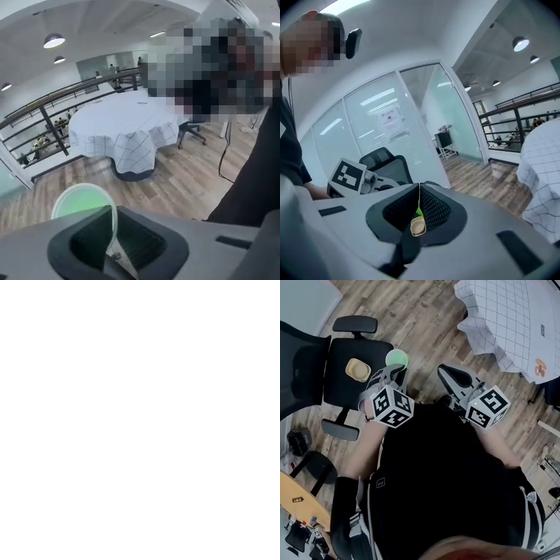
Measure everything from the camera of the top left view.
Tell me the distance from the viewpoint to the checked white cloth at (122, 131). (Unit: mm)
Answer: ~590 millimeters.
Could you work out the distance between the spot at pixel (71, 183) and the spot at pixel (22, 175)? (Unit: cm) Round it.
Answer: ~80 centimeters.
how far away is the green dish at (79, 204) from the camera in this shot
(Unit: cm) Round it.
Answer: ~10 centimeters.
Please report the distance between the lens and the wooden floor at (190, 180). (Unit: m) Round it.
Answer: ~1.14 meters.
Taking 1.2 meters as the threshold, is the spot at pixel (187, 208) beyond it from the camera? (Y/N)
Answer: N.
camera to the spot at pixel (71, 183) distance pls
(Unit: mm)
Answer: ~1150 millimeters.
